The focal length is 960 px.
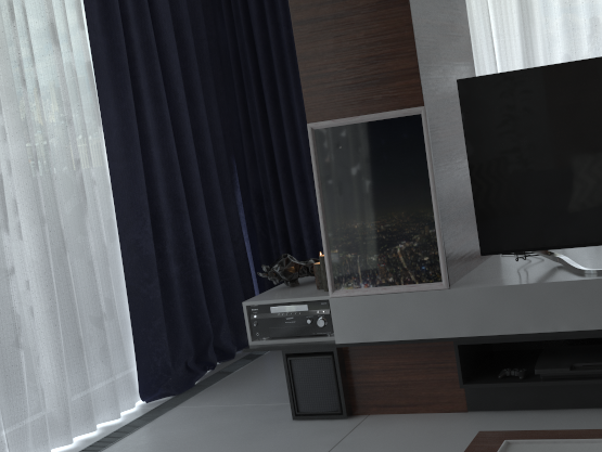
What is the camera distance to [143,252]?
15.5 ft

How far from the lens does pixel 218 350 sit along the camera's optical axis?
5.30 meters

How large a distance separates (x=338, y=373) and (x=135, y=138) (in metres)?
1.64

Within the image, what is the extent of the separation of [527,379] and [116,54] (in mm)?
2502

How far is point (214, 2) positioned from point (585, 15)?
6.86ft

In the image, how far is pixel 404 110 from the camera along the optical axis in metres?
3.62

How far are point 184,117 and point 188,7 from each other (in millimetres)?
695

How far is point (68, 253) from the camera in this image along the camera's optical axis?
436 cm

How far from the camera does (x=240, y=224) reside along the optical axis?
18.3ft

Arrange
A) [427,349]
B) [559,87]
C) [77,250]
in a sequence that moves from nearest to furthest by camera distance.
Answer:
[559,87]
[427,349]
[77,250]

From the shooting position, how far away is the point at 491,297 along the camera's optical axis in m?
3.55

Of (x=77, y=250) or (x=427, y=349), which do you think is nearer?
(x=427, y=349)

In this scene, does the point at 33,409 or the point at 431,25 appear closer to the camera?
the point at 431,25

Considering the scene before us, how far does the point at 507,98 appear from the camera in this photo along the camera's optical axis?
3609 millimetres

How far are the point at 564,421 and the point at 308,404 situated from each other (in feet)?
3.50

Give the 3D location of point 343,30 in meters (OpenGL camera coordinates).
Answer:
(0.16, 0.76, -3.70)

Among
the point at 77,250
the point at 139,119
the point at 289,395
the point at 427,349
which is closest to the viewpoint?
the point at 427,349

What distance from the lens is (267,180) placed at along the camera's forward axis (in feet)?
18.3

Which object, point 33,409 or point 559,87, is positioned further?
point 33,409

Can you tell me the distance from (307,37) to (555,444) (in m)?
2.05

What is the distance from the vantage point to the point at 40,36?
428 centimetres

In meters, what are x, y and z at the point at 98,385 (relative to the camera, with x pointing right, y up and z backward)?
(-0.91, -0.72, -4.43)

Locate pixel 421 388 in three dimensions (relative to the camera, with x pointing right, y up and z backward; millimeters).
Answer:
(479, -646, -3791)
